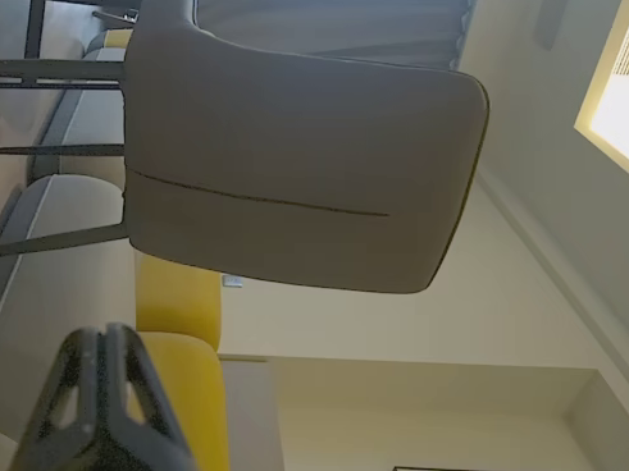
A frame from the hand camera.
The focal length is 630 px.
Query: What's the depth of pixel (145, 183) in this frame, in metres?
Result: About 1.049 metres.
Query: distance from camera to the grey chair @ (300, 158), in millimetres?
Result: About 995 millimetres.
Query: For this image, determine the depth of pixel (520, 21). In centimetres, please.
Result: About 385.1 centimetres.
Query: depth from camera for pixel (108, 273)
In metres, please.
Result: About 1.421 metres.
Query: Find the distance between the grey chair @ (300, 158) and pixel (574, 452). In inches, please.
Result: About 92.4 inches.
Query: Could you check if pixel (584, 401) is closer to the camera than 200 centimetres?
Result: No.
